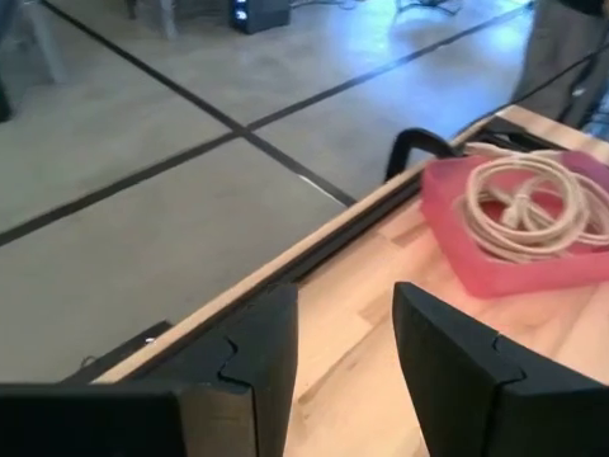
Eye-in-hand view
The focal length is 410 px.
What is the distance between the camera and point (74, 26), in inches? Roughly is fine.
It's about 133 in away.
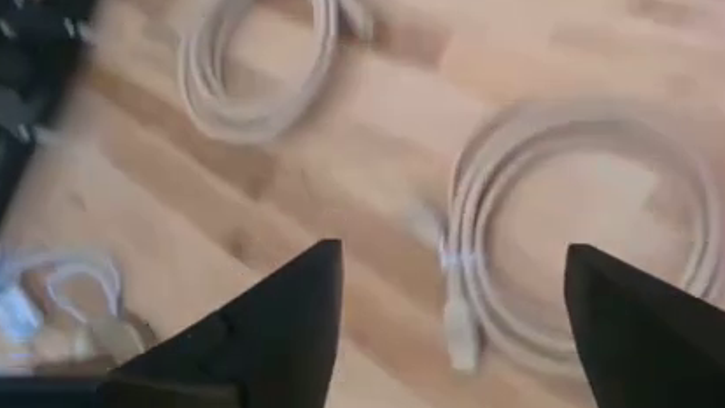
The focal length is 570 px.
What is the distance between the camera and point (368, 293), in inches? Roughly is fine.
It's about 14 in away.
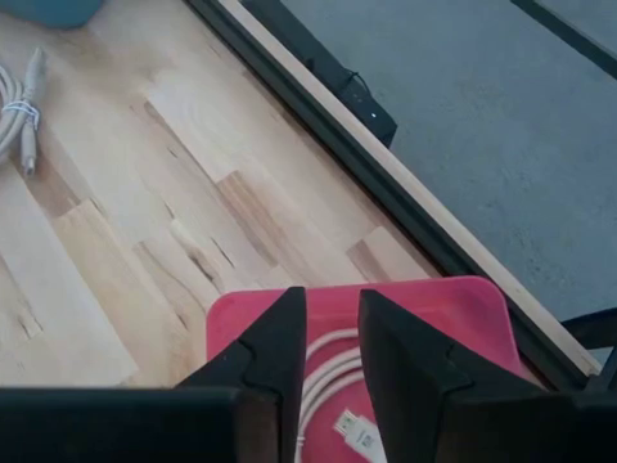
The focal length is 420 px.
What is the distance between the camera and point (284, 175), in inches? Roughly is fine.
It's about 14 in away.
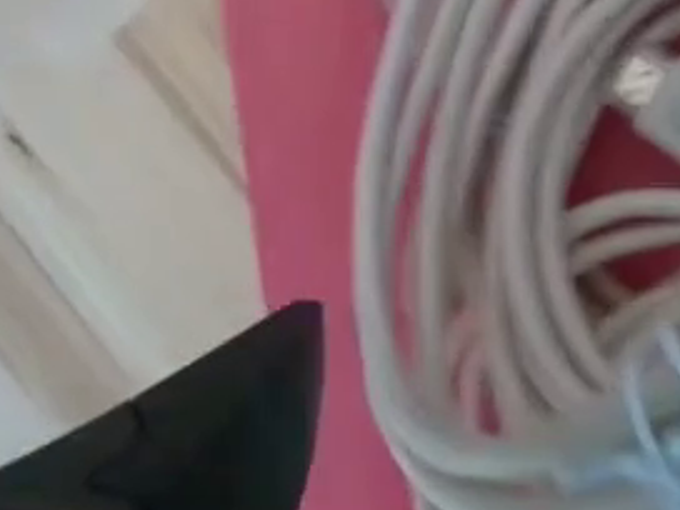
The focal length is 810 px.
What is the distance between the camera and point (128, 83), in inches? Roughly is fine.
It's about 10 in away.
